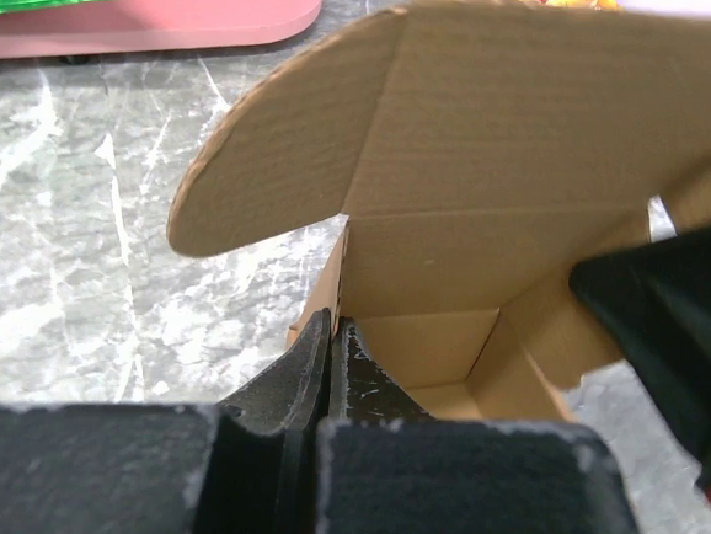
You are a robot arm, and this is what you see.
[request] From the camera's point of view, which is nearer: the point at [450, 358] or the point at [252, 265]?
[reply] point at [450, 358]
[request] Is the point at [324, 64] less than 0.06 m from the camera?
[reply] No.
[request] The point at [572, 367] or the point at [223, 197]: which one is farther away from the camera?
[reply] point at [572, 367]
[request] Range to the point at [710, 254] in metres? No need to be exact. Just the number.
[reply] 0.12
